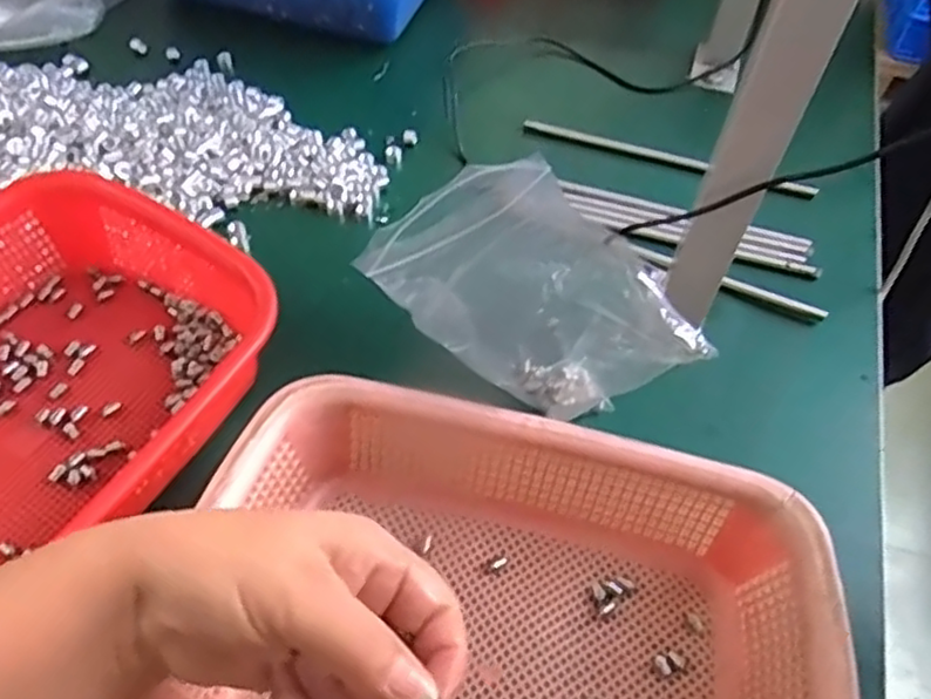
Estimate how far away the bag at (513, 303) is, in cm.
45.6
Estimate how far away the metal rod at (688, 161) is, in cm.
64.0
